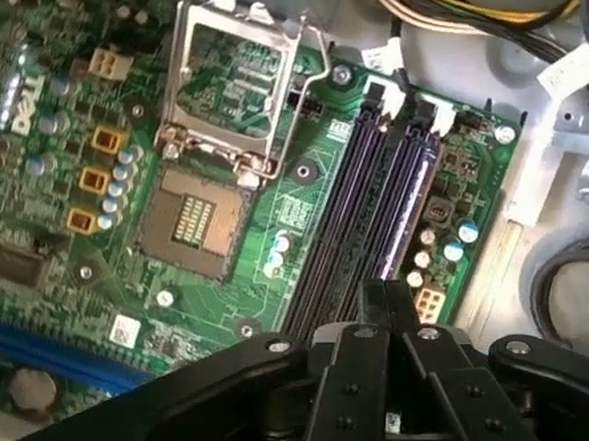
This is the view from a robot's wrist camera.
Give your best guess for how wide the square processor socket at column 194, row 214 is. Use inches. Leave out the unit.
1.7
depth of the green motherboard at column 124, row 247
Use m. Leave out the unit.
0.228
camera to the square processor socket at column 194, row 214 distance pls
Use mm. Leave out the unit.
226
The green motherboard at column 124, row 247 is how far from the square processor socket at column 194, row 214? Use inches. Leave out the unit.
1.4
